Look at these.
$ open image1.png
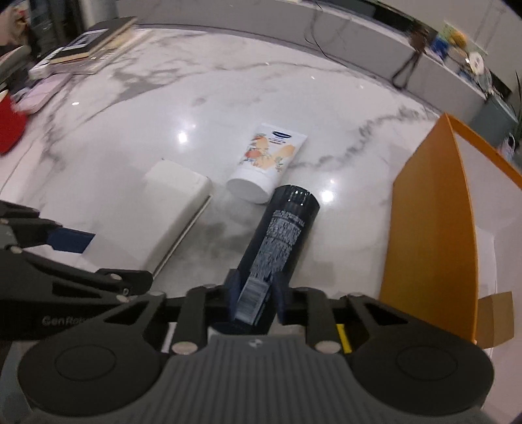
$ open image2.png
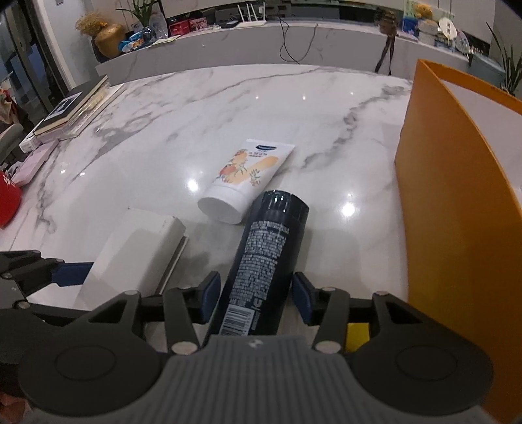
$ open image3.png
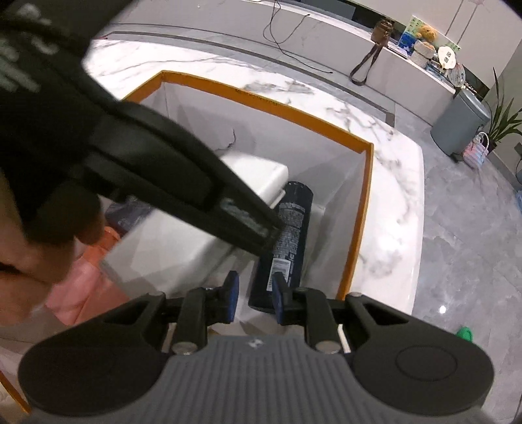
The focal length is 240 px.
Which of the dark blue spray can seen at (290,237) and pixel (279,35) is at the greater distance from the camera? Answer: Pixel (279,35).
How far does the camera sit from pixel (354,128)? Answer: ~38.0cm.
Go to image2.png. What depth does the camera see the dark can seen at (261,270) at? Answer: ~14.3cm.
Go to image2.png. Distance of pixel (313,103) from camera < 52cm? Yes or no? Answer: Yes.
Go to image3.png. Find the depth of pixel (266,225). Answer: ~11.0cm.
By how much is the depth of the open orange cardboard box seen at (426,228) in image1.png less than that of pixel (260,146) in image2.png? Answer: 9.6cm.
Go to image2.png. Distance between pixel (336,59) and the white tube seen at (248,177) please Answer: ~153.8cm.
